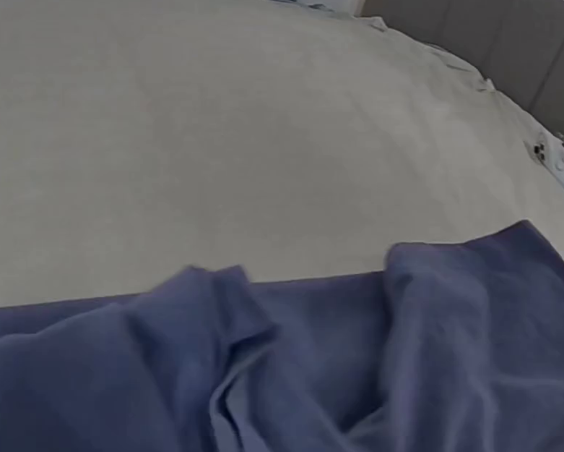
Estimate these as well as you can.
- the spot at (466, 228) distance to camera: 0.33 meters
- camera depth of the spot at (349, 299): 0.19 meters
- farther target (the spot at (298, 330), the spot at (245, 194)): The spot at (245, 194)
- depth of the spot at (412, 374): 0.16 meters
